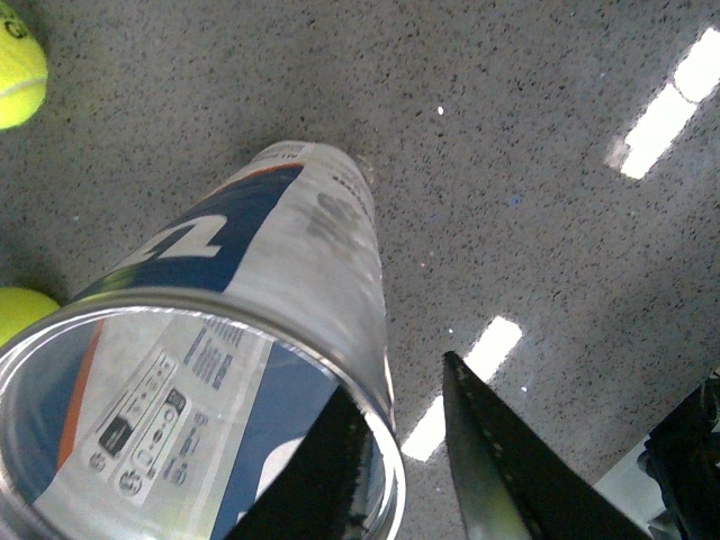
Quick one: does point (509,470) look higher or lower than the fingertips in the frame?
lower
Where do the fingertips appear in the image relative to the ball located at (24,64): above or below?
below
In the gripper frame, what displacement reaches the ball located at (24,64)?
left: 0.174 m, up: 0.050 m, forward: 0.166 m
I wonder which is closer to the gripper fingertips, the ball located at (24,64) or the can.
the can
